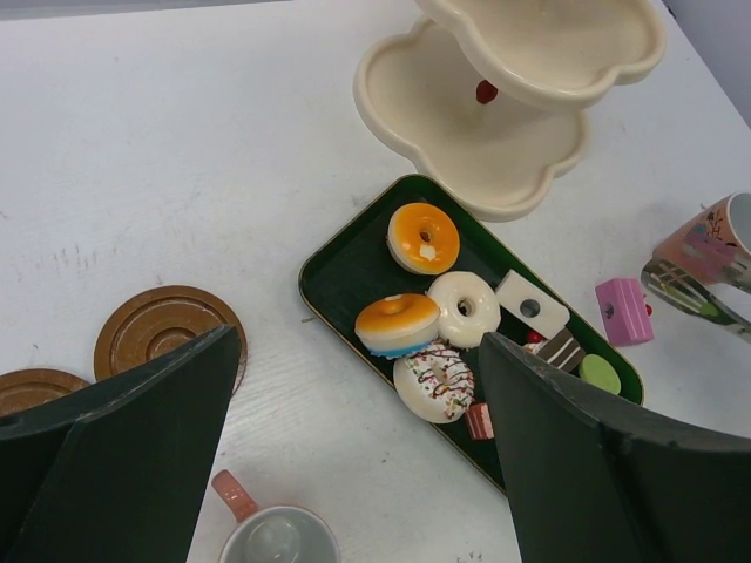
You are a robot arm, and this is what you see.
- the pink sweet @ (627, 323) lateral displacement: 10.0 inches right
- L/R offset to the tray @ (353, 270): 0.6 inches left
